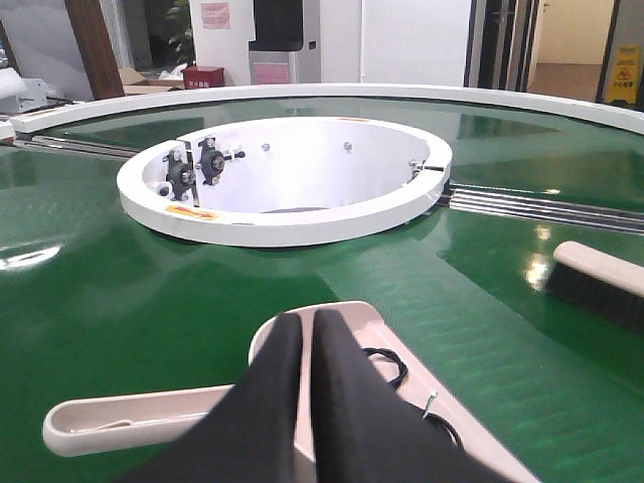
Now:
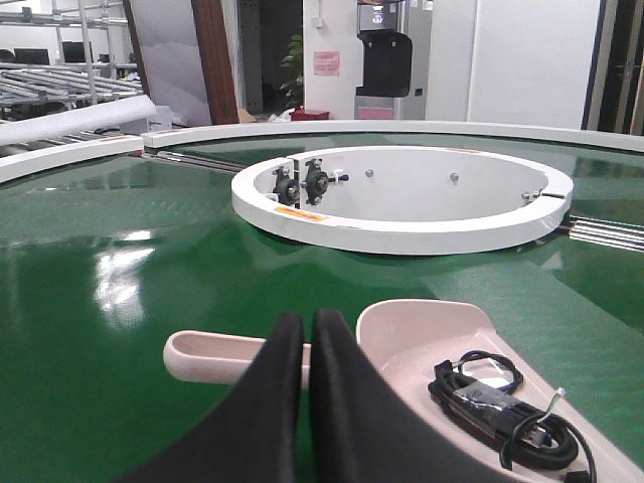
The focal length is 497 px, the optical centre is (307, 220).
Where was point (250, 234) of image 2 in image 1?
[141, 235]
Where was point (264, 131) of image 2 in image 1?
[151, 103]
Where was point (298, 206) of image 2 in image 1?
[195, 191]
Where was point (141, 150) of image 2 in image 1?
[12, 137]
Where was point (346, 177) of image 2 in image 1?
[242, 154]
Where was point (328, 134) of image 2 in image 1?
[221, 102]
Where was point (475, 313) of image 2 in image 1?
[365, 308]
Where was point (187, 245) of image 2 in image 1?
[73, 256]
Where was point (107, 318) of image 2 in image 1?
out of view
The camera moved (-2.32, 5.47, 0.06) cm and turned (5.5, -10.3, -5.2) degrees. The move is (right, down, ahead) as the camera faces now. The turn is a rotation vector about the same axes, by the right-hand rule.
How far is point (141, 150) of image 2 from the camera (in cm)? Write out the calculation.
Same point in image 1: (12, 137)
Lens distortion: small
With the camera's turn undone = (12, 137) rotated by (-5.5, 10.3, 5.2) degrees = (131, 170)
Disparity in y = 170 - 150 = 20 px
Pixels from centre = 170 - 220 = -50 px
Depth = (focal length * move down - pixels from centre * move ahead) / disparity = (497 * 5.47 - (-50) * 0.06) / 20 = (2718.59 - (-3)) / 20 = 2721.59 / 20 = 136.1 cm
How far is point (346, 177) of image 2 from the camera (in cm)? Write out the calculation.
Same point in image 1: (242, 154)
Lens distortion: small
With the camera's turn undone = (242, 154) rotated by (-5.5, 10.3, 5.2) degrees = (336, 201)
Disparity in y = 201 - 177 = 24 px
Pixels from centre = 201 - 220 = -19 px
Depth = (focal length * move down - pixels from centre * move ahead) / disparity = (497 * 5.47 - (-19) * 0.06) / 24 = (2718.59 - (-1.14)) / 24 = 2719.73 / 24 = 113.3 cm
